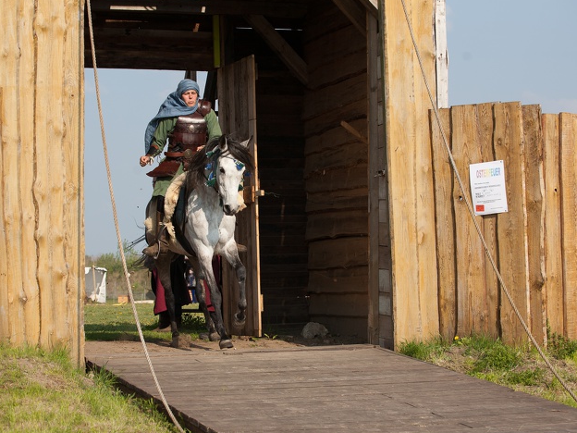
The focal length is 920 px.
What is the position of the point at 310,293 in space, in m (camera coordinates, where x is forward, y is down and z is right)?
(12.54, 1.06, 0.30)

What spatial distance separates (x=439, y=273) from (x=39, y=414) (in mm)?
4096

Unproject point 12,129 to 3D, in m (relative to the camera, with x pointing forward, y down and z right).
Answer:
(7.15, -0.68, -2.17)

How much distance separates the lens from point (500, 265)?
8281 mm

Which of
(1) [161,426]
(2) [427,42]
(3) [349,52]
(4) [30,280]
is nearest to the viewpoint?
(1) [161,426]

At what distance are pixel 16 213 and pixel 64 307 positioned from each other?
0.83 meters

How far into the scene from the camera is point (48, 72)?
7.32 meters

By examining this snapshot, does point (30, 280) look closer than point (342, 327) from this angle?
Yes

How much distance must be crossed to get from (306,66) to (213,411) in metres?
7.62

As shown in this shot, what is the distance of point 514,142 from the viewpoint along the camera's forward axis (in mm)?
8327

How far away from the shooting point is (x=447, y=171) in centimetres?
845

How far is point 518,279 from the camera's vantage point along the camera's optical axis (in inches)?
323

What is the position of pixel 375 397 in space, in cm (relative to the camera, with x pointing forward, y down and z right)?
(621, 122, 59)

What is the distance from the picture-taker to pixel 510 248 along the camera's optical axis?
8.25 meters

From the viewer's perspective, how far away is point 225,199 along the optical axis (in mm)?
8589

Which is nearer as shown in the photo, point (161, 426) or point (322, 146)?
point (161, 426)

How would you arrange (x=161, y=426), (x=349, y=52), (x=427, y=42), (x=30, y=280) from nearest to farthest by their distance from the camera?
(x=161, y=426), (x=30, y=280), (x=427, y=42), (x=349, y=52)

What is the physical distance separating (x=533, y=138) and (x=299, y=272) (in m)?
5.01

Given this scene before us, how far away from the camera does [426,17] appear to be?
8689mm

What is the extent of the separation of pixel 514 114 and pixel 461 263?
1.43 metres

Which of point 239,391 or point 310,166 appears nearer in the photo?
point 239,391

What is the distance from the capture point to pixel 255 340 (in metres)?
10.5

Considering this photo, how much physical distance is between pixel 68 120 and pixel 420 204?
324 centimetres
